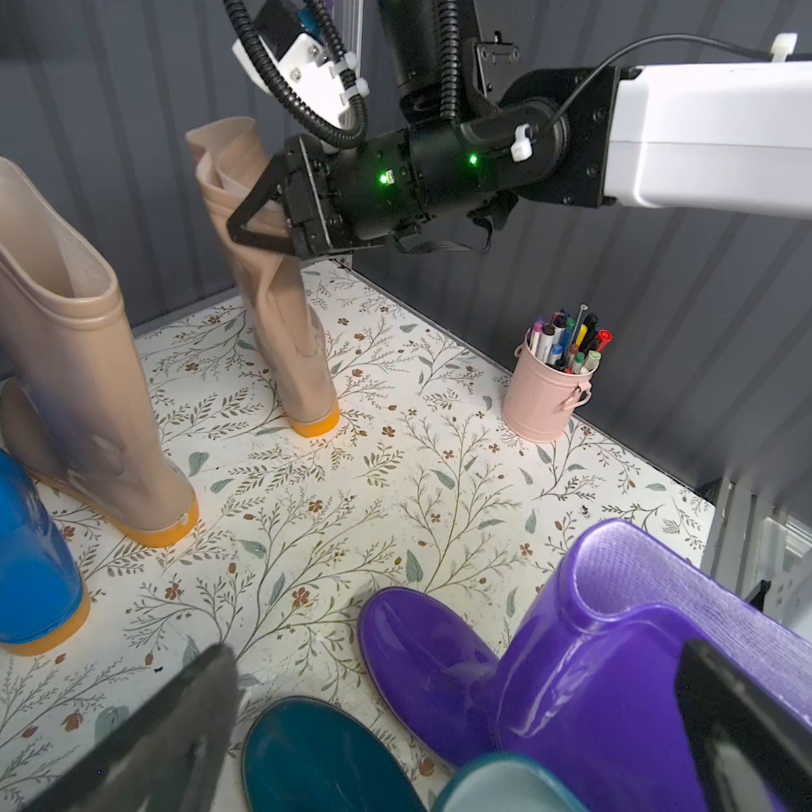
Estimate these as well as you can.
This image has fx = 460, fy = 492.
Prompt: How far is the tall purple rubber boot from the fingertips, broken down into sideways, up-down and forward-back, in centimeters?
Response: right by 5.8 centimeters, down by 13.3 centimeters and forward by 7.4 centimeters

